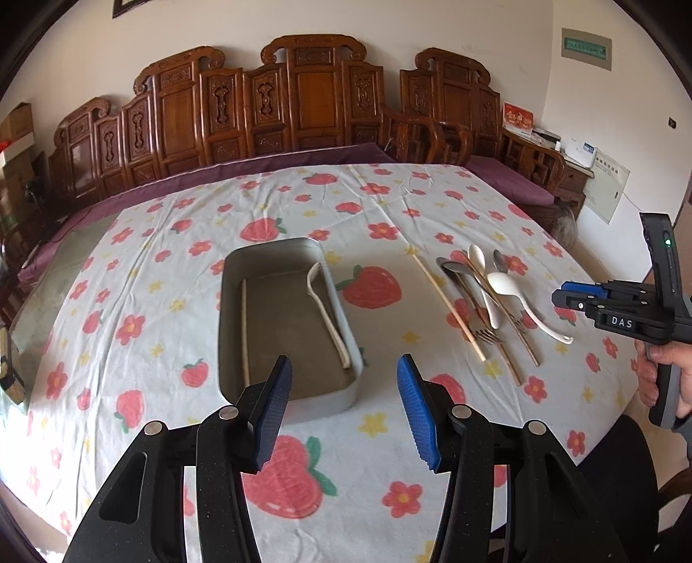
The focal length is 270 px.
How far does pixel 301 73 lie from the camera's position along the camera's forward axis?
0.943 meters

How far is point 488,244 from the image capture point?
1.432 feet

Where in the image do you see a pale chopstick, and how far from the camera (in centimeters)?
(244, 329), 29.0 centimeters

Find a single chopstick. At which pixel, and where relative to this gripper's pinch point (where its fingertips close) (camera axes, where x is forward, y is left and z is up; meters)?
[449,305], offset (0.197, -0.134, 0.021)

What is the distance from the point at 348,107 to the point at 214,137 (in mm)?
677

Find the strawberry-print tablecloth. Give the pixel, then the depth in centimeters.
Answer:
(129, 267), 37.2 centimeters

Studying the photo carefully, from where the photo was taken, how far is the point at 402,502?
0.562 feet

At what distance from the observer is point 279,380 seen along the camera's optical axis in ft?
0.329

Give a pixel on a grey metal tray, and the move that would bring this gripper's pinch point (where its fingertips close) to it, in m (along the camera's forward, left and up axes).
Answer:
(225, 312), offset (0.133, 0.127, 0.016)

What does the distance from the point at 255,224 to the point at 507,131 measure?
5.362ft

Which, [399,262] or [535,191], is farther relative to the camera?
[535,191]

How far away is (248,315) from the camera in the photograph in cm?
30.8

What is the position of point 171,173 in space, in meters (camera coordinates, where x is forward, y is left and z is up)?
(1.050, 0.893, 0.621)

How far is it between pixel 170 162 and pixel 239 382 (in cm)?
133.9

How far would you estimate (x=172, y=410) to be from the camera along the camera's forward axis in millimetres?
216

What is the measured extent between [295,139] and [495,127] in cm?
123.5

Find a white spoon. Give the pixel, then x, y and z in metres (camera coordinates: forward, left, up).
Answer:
[324, 312], at (0.303, 0.024, -0.020)

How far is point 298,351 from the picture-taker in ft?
0.906

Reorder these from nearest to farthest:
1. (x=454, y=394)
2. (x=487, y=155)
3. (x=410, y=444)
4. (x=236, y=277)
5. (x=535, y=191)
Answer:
(x=410, y=444), (x=454, y=394), (x=236, y=277), (x=535, y=191), (x=487, y=155)

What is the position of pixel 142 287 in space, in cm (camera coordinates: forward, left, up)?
(33.9, 33.0, 1.2)

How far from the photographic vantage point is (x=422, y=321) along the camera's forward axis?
0.312 meters

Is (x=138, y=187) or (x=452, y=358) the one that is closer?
(x=452, y=358)
